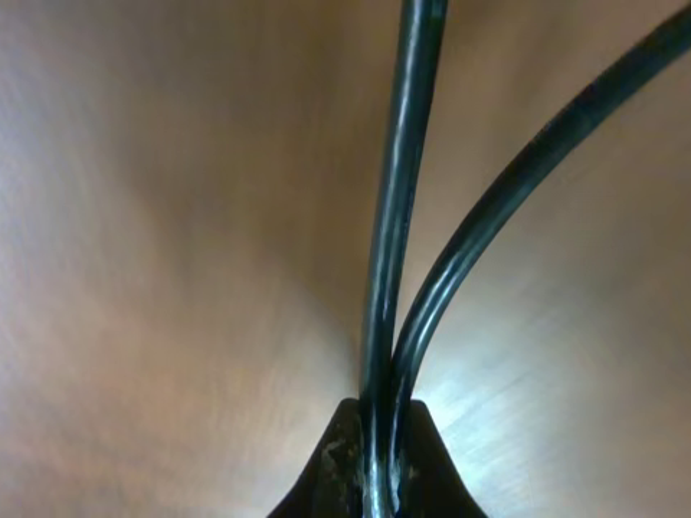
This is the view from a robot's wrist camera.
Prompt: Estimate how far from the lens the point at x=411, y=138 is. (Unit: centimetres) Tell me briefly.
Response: 9 centimetres.

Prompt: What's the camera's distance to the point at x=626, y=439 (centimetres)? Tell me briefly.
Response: Close to 12 centimetres.

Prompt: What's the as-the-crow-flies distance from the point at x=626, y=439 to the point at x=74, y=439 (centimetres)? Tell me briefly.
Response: approx 15 centimetres

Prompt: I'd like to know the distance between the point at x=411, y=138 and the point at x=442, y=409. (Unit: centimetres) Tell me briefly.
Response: Around 7 centimetres, point to point.

